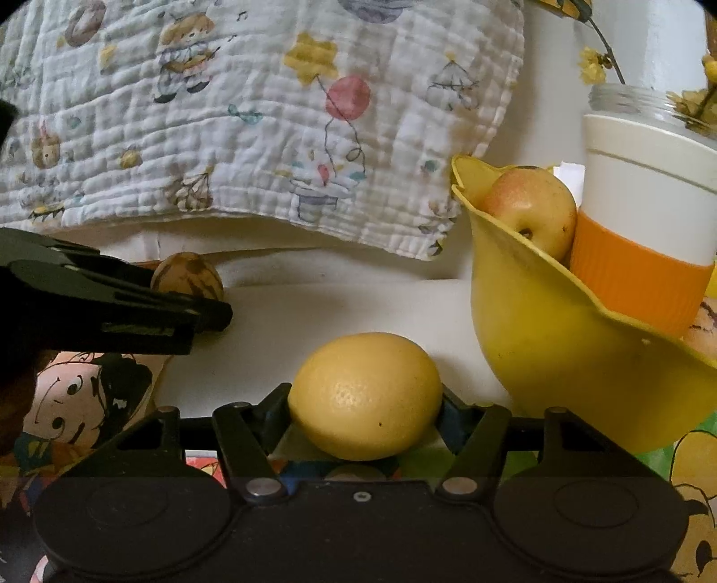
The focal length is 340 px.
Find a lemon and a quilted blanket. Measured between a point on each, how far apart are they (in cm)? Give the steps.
Lemon: pixel (365, 394), depth ≈ 11.0 cm
Quilted blanket: pixel (251, 121), depth ≈ 15.8 cm
Difference across the image ≈ 14.7 cm
Depth difference = 15.8 - 11.0 = 4.8 cm
Straight-line distance = √(difference across the image² + depth difference²) = √(14.7² + 4.8²) = 15.5 cm
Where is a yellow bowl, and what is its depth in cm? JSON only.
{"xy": [550, 341], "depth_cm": 11.2}
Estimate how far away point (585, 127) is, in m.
0.114
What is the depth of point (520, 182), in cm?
15.1
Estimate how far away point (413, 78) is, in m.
0.149
